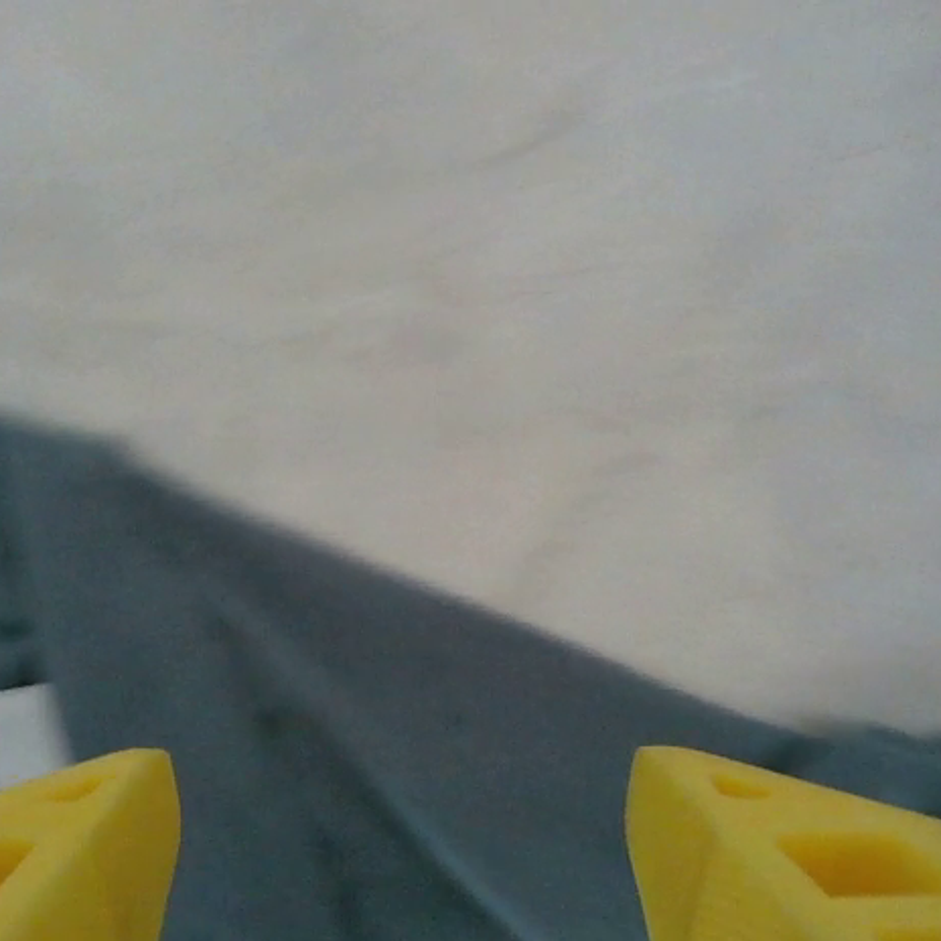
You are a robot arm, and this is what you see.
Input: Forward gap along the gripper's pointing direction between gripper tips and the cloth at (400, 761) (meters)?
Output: Around 0.105 m
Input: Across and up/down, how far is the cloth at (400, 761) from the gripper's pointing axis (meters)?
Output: Right 0.001 m, then down 0.100 m
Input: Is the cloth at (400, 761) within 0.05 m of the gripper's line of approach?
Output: No
